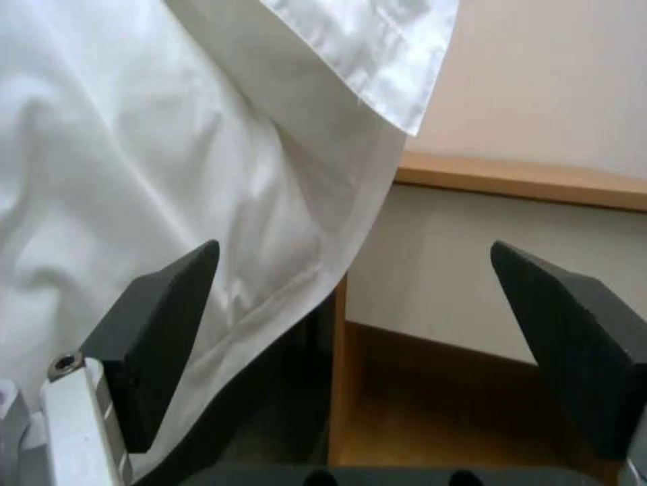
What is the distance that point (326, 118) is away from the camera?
24.8cm

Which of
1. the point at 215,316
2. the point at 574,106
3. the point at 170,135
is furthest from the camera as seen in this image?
the point at 574,106

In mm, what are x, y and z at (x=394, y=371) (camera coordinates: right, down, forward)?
(166, 230, 768)

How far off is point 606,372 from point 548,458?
65.7 cm

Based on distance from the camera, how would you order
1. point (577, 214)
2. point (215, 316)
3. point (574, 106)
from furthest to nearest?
point (574, 106)
point (577, 214)
point (215, 316)

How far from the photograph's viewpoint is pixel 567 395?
8.8 cm

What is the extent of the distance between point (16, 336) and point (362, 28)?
0.669 feet

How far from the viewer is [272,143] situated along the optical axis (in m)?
0.23

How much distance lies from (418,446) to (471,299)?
30.1 centimetres

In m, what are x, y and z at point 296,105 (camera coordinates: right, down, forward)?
(-0.019, -0.073, 0.239)

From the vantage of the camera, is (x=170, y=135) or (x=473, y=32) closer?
(x=170, y=135)

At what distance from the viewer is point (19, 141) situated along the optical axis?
113 mm

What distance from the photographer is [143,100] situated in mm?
155

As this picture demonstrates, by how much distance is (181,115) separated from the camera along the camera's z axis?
0.17m

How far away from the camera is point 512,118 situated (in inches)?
25.52

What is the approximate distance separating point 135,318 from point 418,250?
36.9 centimetres

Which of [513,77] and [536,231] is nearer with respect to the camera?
[536,231]

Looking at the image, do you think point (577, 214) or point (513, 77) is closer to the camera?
point (577, 214)

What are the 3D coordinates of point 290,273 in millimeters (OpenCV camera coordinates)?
(-26, 20, 265)

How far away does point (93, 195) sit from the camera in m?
0.13

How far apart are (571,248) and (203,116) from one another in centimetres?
38.4

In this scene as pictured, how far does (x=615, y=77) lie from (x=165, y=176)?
0.76m

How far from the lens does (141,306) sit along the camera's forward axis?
86mm
